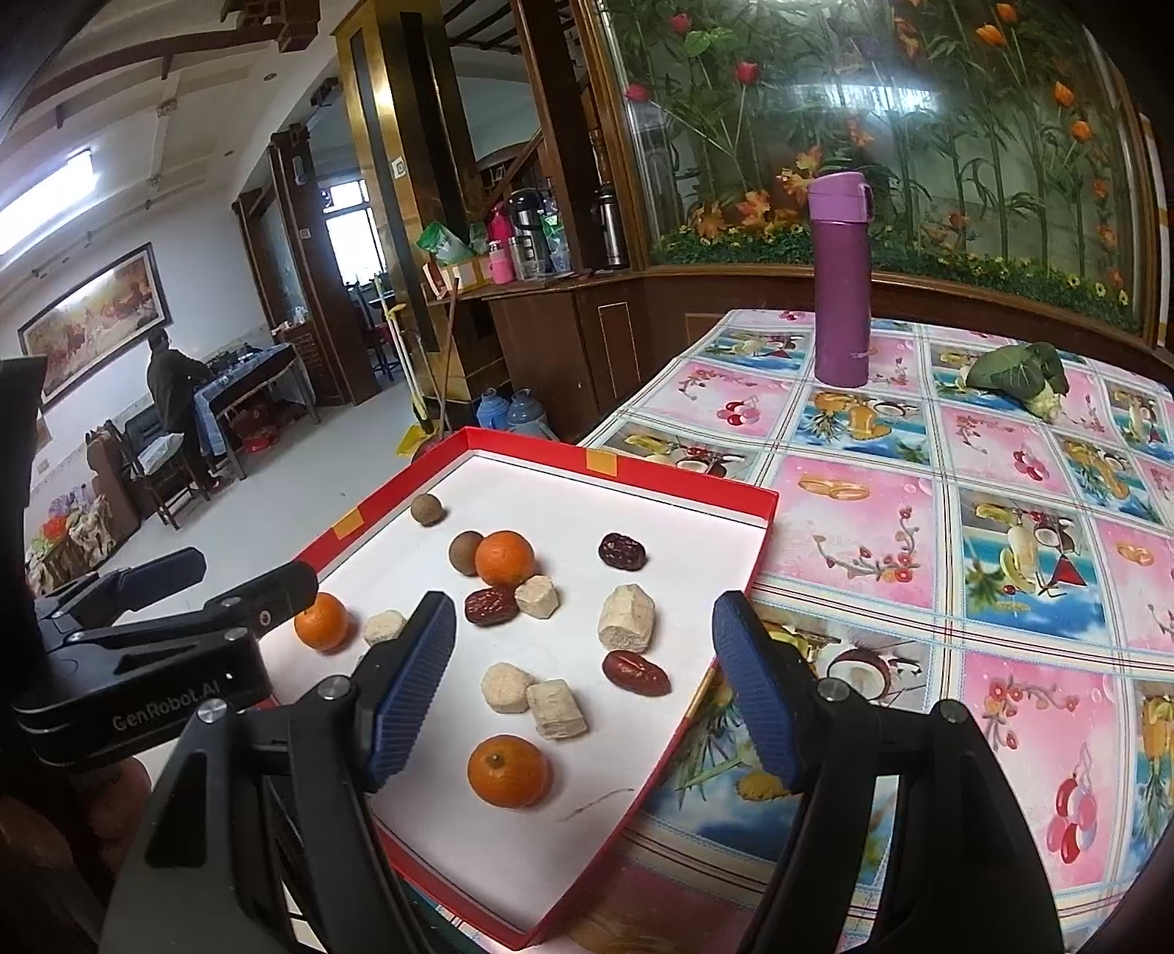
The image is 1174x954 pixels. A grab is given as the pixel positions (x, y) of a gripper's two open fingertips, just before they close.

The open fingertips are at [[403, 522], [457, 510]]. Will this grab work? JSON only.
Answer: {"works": true}

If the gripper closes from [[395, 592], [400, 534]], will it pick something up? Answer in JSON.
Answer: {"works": false, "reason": "misses"}

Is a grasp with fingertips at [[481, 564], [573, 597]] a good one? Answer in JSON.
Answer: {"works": false, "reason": "blocked"}

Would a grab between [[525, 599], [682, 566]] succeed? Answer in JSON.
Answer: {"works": false, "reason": "finger_hits_object"}

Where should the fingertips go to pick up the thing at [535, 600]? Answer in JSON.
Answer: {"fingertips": [[446, 611], [561, 568]]}

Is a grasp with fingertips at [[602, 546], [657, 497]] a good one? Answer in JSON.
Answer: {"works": false, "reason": "finger_hits_object"}

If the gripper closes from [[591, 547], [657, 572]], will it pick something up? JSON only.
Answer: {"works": true}

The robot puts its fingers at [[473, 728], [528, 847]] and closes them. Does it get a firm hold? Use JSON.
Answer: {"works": true}

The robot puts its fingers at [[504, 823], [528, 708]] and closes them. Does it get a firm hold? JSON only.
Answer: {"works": false, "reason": "blocked"}

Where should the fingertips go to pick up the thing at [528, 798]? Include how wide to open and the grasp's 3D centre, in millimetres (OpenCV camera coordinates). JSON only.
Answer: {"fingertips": [[515, 723], [516, 837]], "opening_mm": 54, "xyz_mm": [-28, 122, 158]}

